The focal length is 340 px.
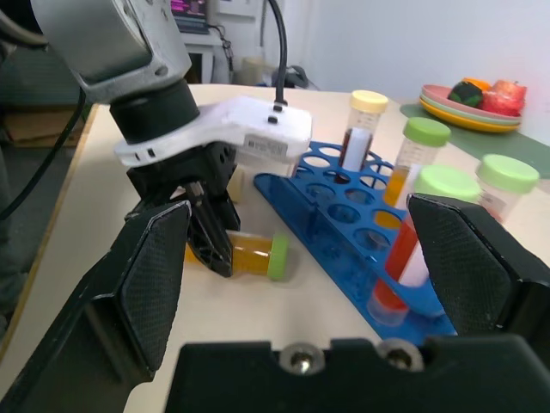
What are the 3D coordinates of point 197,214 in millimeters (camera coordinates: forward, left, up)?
(214, 46, -5)

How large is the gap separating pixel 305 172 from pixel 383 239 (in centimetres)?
10.8

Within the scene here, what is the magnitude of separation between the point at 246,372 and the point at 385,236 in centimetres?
22.4

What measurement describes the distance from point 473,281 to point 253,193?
294 millimetres

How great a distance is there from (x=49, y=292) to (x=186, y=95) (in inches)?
6.25

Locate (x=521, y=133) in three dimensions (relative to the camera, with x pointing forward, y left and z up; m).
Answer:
(0.650, -0.483, 0.139)

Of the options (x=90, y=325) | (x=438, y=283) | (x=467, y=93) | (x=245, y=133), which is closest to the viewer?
(x=90, y=325)

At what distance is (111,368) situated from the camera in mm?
63

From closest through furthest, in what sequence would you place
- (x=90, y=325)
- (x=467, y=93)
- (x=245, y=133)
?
(x=90, y=325)
(x=245, y=133)
(x=467, y=93)

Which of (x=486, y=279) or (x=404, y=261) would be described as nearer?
(x=486, y=279)

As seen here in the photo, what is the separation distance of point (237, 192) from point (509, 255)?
0.286 metres

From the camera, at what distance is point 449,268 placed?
0.081m

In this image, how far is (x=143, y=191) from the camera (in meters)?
0.211

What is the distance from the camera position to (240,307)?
23.2 centimetres

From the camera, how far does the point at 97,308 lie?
59 millimetres

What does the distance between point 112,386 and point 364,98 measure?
29.3cm

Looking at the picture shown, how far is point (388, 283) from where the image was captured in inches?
8.38

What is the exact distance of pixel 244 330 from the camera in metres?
0.218

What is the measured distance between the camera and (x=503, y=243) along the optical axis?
6.8cm

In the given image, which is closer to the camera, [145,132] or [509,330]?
[509,330]

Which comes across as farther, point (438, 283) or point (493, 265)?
point (438, 283)

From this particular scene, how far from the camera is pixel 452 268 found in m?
0.080

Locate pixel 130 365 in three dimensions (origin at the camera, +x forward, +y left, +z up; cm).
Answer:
(6.7, 2.8, -3.2)
